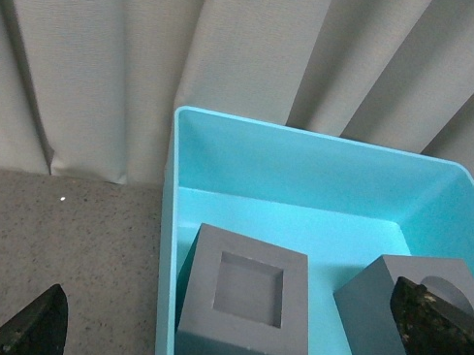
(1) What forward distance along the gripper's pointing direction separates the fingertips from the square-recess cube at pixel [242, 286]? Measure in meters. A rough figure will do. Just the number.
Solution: 0.15
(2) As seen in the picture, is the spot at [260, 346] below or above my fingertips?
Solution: below
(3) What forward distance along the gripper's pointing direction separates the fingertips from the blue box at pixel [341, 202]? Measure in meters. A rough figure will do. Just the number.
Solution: 0.33
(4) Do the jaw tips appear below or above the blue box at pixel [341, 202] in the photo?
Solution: below
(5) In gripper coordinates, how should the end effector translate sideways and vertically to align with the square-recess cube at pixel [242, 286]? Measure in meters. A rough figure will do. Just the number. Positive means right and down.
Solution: (0.03, 0.11)
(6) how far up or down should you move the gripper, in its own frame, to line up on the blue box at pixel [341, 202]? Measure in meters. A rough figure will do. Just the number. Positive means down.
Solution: 0.14
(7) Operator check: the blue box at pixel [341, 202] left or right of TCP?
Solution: right
